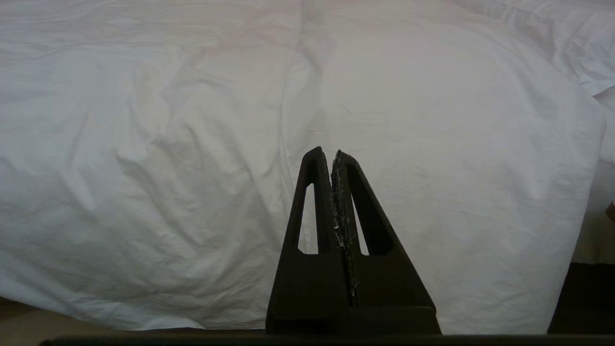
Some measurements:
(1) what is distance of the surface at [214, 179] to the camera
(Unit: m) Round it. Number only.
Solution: 0.43
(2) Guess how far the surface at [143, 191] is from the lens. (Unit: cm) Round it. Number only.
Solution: 44
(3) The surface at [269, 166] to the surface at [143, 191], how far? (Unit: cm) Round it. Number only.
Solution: 18
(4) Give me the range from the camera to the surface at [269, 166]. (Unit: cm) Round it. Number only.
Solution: 41
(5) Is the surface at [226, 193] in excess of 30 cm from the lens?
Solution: Yes
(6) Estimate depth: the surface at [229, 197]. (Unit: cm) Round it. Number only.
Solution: 43
